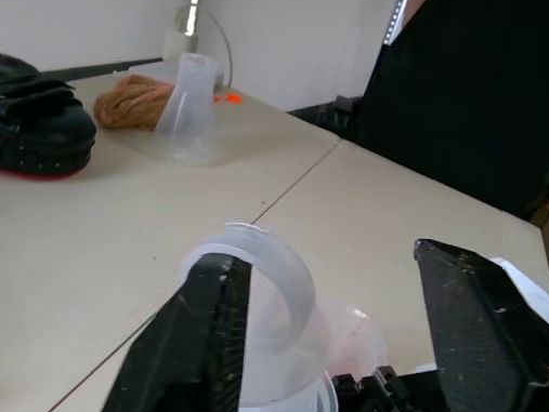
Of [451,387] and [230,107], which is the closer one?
[451,387]

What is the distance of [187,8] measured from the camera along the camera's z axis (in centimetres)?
110.7

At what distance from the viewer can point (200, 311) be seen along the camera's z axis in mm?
70

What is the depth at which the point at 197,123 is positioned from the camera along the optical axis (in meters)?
0.559

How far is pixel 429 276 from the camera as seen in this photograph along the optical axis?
93 mm

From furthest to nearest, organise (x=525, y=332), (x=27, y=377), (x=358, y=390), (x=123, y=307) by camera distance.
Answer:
(x=123, y=307) > (x=27, y=377) > (x=358, y=390) > (x=525, y=332)

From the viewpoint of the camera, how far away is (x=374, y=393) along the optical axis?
0.587ft

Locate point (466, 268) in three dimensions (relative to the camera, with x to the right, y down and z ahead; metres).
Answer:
(0.036, 0.012, 0.078)

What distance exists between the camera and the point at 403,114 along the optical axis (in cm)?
81.6

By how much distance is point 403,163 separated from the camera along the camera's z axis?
836mm

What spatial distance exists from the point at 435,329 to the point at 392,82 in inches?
31.45

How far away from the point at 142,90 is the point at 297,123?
331 millimetres

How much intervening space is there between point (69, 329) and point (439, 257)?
0.304 meters

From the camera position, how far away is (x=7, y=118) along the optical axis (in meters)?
0.408

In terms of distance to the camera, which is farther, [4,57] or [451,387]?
[4,57]

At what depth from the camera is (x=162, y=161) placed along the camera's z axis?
55.4cm

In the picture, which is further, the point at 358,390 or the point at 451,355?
the point at 358,390

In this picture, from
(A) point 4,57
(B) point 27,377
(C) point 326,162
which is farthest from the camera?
(C) point 326,162

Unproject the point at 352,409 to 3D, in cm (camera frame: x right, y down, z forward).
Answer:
(3.4, 8.9, 18.1)

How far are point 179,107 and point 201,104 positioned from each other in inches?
1.14

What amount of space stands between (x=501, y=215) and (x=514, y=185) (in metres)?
0.069

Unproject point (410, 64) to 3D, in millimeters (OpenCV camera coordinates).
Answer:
(255, -267, 794)
